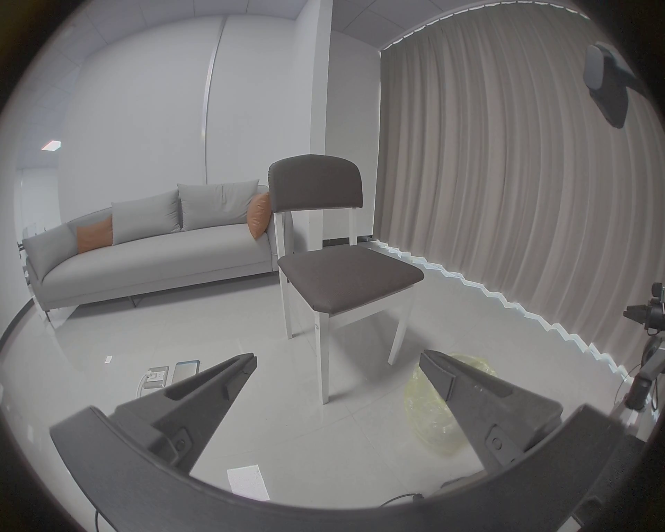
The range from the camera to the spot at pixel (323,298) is 39.5 centimetres.
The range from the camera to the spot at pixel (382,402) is 54.3 centimetres.
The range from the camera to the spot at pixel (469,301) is 114.3 centimetres.
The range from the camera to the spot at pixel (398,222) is 205.4 centimetres.
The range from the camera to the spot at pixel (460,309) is 105.8 centimetres.
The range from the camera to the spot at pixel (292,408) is 51.8 centimetres.
